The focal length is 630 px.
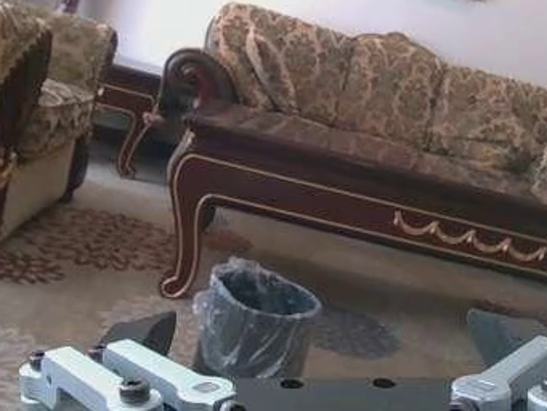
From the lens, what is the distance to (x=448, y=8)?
365.0cm

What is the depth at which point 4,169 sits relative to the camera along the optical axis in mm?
1556

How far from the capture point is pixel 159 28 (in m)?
3.63

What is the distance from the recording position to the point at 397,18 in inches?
143.88

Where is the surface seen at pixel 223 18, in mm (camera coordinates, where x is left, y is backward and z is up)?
(263, -3320, 993)

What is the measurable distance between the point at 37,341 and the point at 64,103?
0.74m

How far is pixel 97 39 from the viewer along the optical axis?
2.23 metres

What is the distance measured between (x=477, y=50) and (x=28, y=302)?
120.39 inches

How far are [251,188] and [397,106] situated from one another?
193.9 cm

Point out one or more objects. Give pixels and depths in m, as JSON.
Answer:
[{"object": "worktop", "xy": [449, 227], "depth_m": 1.755}]

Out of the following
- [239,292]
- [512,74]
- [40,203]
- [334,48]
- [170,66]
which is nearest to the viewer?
[239,292]

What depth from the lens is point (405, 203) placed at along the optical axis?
68.26 inches

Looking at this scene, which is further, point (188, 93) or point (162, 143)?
point (162, 143)

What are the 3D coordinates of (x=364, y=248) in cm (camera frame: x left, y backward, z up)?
(-39.6, -273.9, -18.2)

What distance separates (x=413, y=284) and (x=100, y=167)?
1.56 meters

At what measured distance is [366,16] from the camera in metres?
3.65

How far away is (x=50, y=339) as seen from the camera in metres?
1.39

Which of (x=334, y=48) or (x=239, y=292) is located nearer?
(x=239, y=292)
